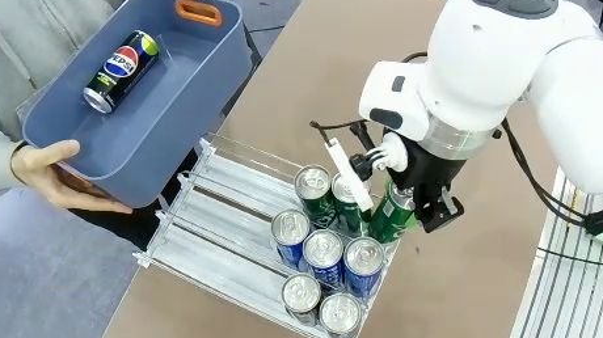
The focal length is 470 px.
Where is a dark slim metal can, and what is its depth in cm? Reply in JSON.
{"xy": [365, 252], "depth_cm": 58.9}
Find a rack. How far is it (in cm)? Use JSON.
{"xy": [213, 241], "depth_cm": 76.5}
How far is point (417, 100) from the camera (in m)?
0.40
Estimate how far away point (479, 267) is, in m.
0.71
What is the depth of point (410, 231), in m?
0.74
